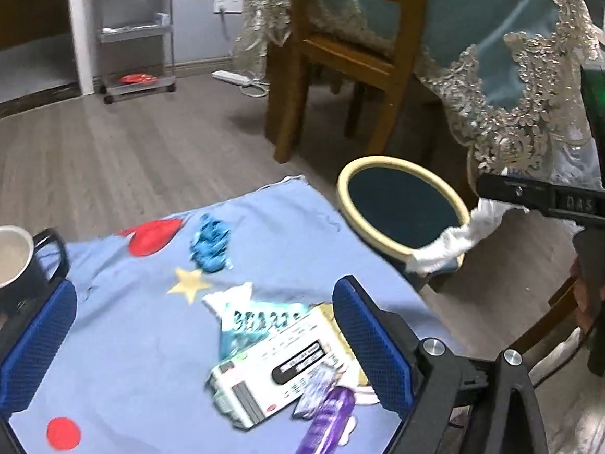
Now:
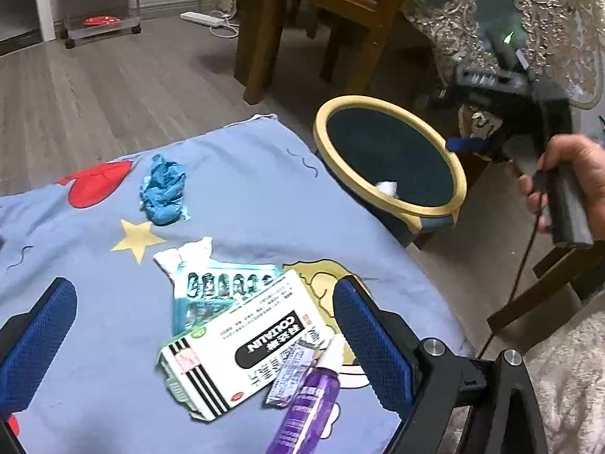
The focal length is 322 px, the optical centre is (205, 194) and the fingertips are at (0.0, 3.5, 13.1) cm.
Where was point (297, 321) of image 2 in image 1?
[320, 348]
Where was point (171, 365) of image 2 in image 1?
[220, 381]
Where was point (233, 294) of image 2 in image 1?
[270, 327]
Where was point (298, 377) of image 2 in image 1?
[321, 393]
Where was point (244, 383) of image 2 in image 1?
[277, 397]
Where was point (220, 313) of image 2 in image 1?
[259, 341]
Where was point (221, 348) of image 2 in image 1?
[259, 368]
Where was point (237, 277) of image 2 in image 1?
[272, 314]
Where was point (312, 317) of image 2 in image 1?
[332, 345]
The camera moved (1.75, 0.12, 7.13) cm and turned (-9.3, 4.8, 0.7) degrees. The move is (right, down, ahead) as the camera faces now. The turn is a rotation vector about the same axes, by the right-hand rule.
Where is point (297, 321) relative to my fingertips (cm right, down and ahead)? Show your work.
In image 1: (320, 348)
Lens distortion: too large to triangulate
Depth by eye ≈ 24.4 cm
Right of the camera ≈ 7.6 cm
Down from the camera ≈ 10.5 cm
From the fingertips = (right, down, depth) − fingertips = (7.6, 10.5, 24.4) − (0.0, 3.5, 13.1) = (7.6, 7.0, 11.3) cm
Between the fingers? no
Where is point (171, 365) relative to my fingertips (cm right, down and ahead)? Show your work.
In image 1: (220, 381)
Lens distortion: too large to triangulate
Depth by eye ≈ 21.3 cm
Right of the camera ≈ -2.5 cm
Down from the camera ≈ 12.6 cm
From the fingertips = (right, down, depth) − fingertips = (-2.5, 12.6, 21.3) − (0.0, 3.5, 13.1) = (-2.5, 9.1, 8.2) cm
Between the fingers? no
